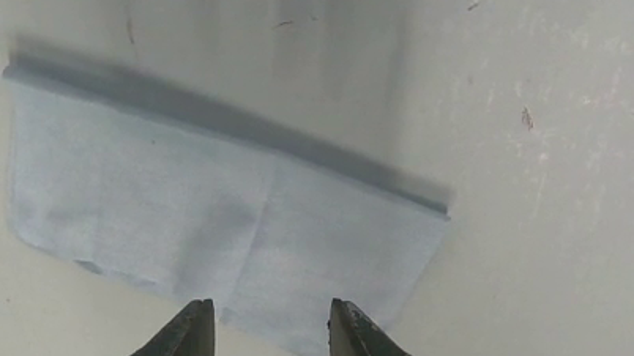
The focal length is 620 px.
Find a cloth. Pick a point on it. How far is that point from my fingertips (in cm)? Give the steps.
Where the fingertips would meet: pixel (270, 315), depth ≈ 14.9 cm
Cloth: pixel (171, 208), depth ≈ 20.1 cm
Ahead = object depth - fingertip depth = 20.1 - 14.9 = 5.2 cm
Right of the fingertips ≈ -3.3 cm
Down from the fingertips ≈ -2.9 cm
Straight-line distance = sqrt(ahead^2 + right^2 + down^2) = sqrt(5.2^2 + (-3.3)^2 + (-2.9)^2) = 6.8 cm
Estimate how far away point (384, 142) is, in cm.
17.6
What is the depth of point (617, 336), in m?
0.188
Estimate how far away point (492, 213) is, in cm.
17.9
